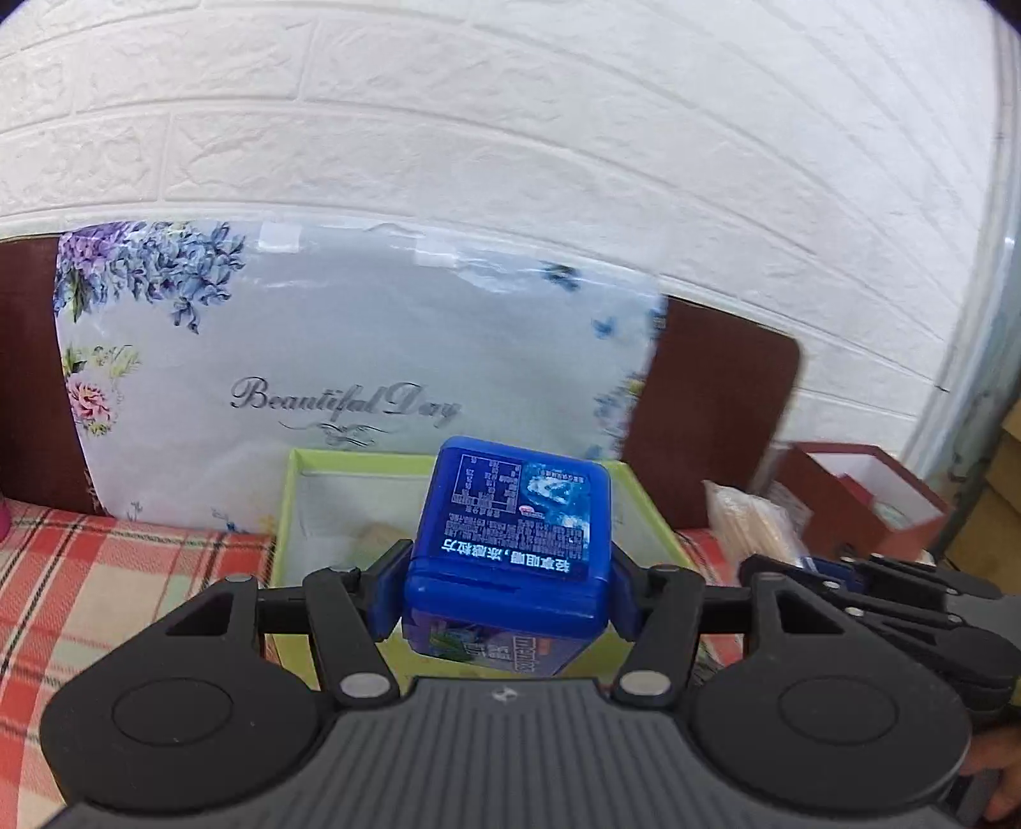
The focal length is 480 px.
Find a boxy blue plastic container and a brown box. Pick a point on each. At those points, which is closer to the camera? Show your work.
Boxy blue plastic container: pixel (508, 574), depth: about 11.3 cm
Brown box: pixel (831, 516), depth: about 44.1 cm
Comparison: 11.3 < 44.1
Closer to the camera: boxy blue plastic container
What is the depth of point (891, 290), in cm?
45.4
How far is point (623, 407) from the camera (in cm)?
40.2
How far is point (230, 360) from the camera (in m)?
0.294
